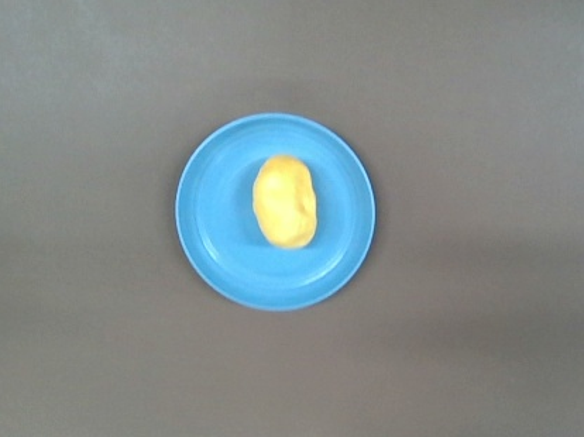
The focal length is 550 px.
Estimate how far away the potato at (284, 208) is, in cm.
52.6
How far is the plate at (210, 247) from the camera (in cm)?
55.0
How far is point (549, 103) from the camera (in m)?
0.550
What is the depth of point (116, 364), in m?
0.603
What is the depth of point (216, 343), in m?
0.602
